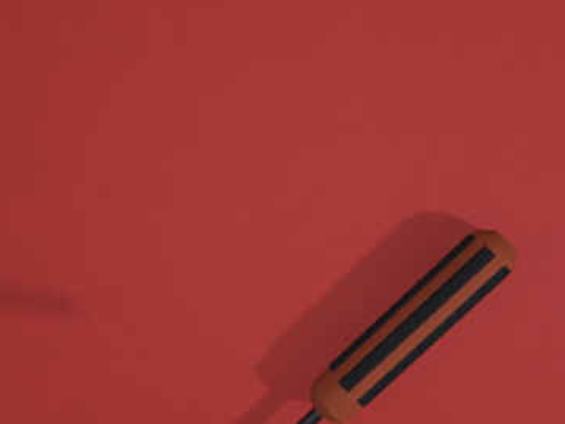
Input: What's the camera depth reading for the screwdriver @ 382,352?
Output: About 0.157 m.
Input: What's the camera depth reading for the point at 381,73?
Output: About 0.164 m.
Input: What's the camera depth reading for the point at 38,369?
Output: About 0.175 m.
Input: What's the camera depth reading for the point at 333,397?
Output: About 0.160 m.
